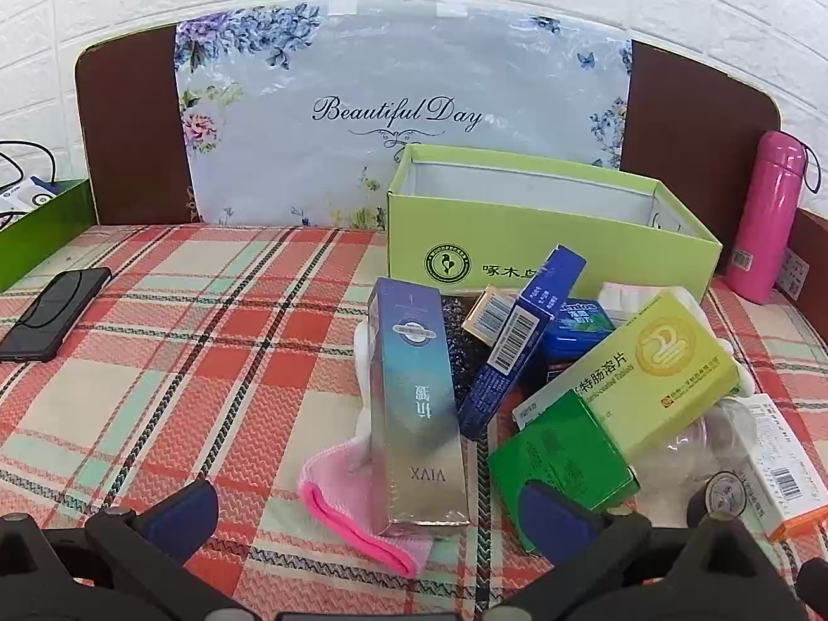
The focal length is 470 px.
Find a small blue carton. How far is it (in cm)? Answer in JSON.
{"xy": [540, 302], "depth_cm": 18.7}
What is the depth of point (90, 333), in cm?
35.4
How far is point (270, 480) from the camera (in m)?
0.248
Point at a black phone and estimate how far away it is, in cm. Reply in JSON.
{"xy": [37, 333], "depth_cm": 34.0}
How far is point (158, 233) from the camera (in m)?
0.513
